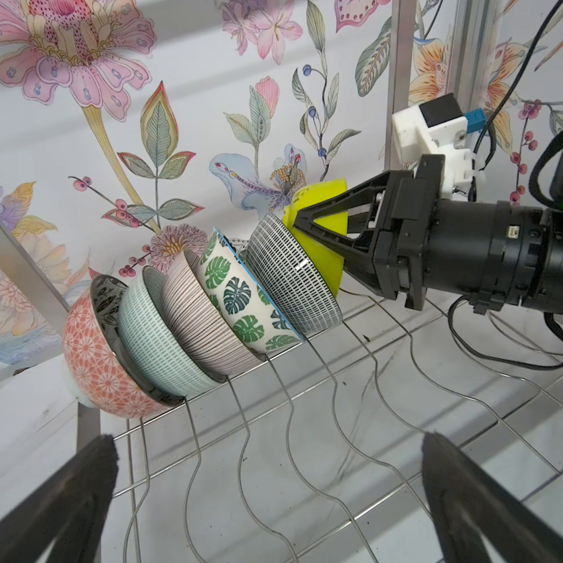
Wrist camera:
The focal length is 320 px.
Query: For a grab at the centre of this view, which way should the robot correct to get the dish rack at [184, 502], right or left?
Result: left
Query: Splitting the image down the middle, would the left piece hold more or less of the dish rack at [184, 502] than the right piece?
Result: more
